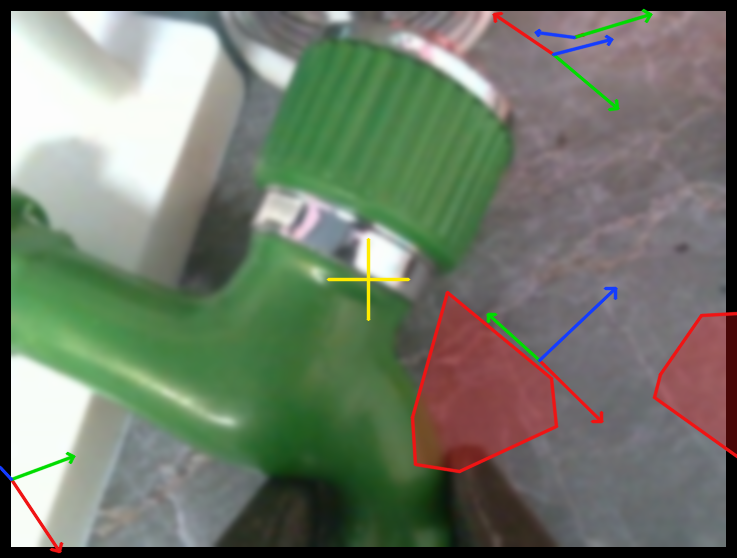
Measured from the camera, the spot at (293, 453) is 7.3 cm away.
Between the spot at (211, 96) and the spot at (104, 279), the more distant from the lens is the spot at (211, 96).
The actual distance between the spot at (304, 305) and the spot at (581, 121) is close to 7.2 cm.
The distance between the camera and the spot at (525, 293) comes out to 10.2 cm.
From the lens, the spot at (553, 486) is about 9.4 cm away.
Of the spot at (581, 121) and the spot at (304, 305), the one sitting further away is the spot at (581, 121).
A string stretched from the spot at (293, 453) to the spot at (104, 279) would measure 3.7 cm.
